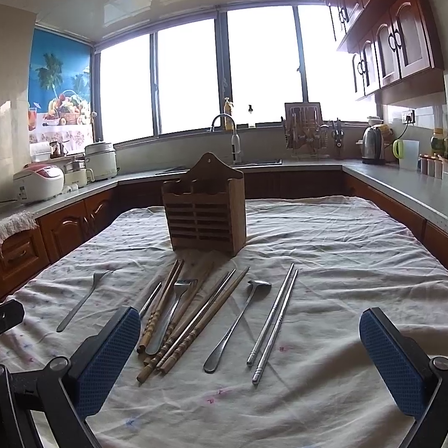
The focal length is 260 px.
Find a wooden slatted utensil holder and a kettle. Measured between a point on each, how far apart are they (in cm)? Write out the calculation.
Wooden slatted utensil holder: pixel (204, 206), depth ~ 46.5 cm
Kettle: pixel (372, 140), depth ~ 136.0 cm
Difference in the image plane ~ 94.4 cm
Depth difference = 136.0 - 46.5 = 89.5 cm
Distance = sqrt(difference in the image plane**2 + depth difference**2) = sqrt(94.4**2 + 89.5**2) = 130.1 cm
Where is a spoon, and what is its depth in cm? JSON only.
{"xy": [212, 363], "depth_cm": 23.5}
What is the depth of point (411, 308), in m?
0.275
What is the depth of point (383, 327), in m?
0.086
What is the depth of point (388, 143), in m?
1.538
